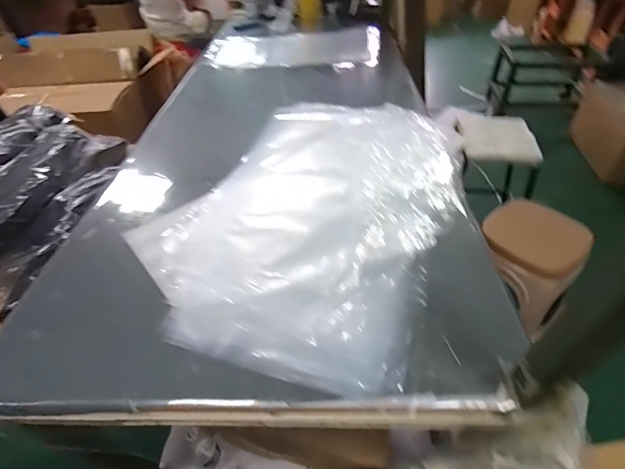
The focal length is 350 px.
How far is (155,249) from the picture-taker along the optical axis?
633 millimetres

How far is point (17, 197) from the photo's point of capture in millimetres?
919

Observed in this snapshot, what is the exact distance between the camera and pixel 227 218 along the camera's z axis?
0.677 metres

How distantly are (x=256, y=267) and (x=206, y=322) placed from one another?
0.408ft

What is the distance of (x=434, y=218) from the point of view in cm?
66.0

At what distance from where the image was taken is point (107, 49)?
199.1 centimetres

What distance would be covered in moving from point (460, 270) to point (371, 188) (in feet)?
0.792

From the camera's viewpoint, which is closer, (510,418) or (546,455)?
(510,418)

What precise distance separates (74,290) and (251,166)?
41.0cm

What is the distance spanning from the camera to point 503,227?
100.7cm

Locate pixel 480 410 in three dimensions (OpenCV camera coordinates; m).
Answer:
(0.209, 0.219, 0.433)

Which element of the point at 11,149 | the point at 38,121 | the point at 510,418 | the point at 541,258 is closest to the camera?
the point at 510,418

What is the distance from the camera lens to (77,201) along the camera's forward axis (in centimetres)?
96.1

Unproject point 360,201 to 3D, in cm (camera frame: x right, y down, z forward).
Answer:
(9.4, -6.6, 68.9)

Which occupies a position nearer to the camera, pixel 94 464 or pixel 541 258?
pixel 541 258

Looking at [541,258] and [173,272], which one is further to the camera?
[541,258]

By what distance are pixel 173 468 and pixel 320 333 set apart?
75.7 cm

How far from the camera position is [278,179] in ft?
2.412

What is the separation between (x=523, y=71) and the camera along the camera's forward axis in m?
2.283

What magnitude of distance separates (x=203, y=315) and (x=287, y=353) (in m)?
0.144

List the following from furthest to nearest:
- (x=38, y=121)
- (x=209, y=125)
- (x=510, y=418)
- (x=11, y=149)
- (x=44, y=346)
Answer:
(x=38, y=121) > (x=11, y=149) > (x=209, y=125) > (x=44, y=346) > (x=510, y=418)

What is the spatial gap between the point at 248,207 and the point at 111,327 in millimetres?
316

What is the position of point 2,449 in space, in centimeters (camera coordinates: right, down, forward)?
(-115.0, 79.9, 129.3)
